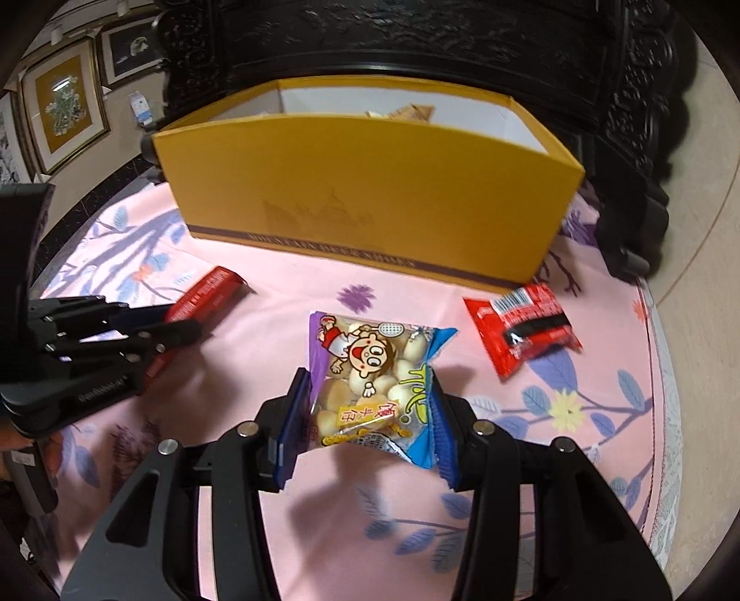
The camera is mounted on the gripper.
From the viewpoint of this photo, the surface at 344,128 is 136 millimeters away.
From the viewpoint of this photo, the surface at 144,295 is 201 millimeters away.
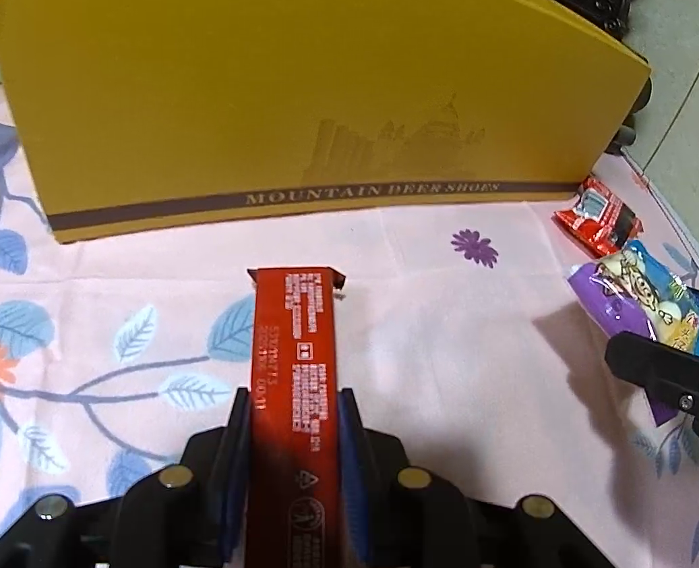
From the viewpoint of this photo, the surface at 391,104 is 152 millimeters away.
From the viewpoint of this photo, the surface at 242,307 is 152 millimeters away.
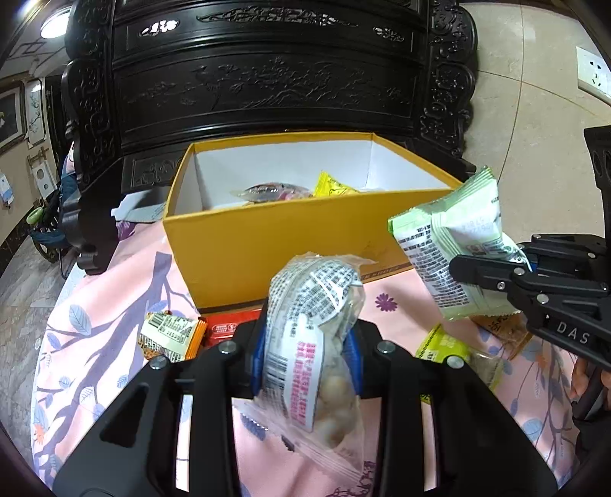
From the viewpoint of this photo, the surface at 340,386 is 70 millimeters away.
From the viewpoint of this photo, the surface at 188,67 is 271 millimeters away.
